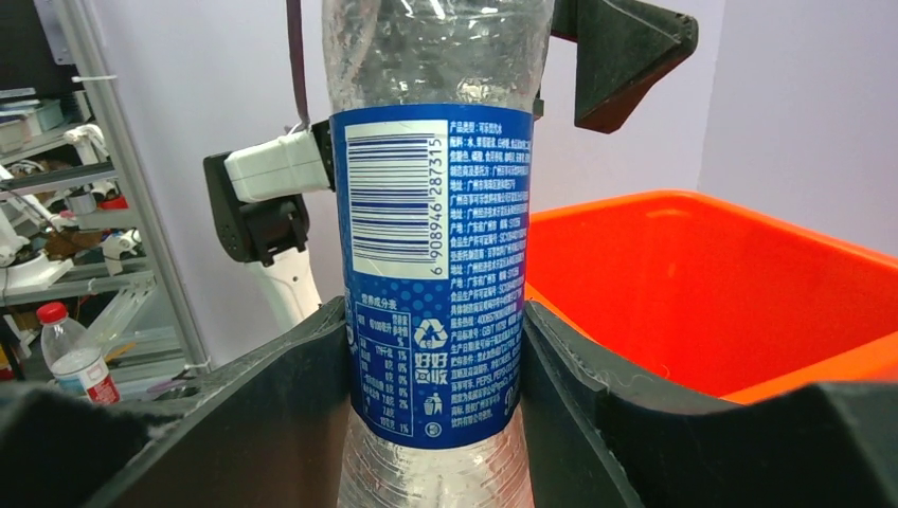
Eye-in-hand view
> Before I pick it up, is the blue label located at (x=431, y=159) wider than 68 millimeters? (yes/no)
No
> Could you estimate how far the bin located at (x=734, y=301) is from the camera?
48.8 centimeters
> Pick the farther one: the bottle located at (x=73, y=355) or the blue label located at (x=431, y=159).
The bottle
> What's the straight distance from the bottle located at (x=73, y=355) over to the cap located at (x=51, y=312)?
8.1 centimeters
